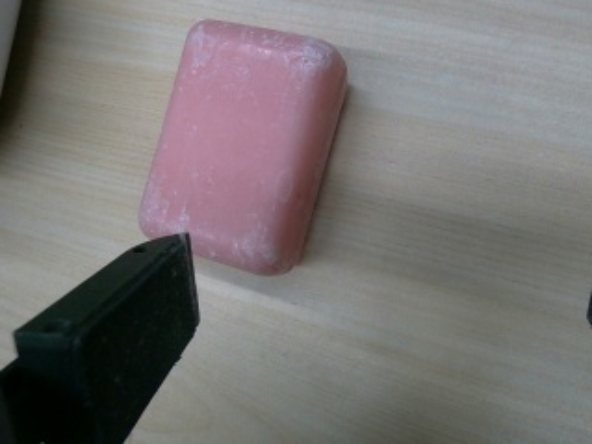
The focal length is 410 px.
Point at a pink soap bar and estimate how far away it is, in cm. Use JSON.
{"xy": [258, 91], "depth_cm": 12.5}
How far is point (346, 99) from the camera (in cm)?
15.0
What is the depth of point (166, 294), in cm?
7.8
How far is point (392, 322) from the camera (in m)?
0.144
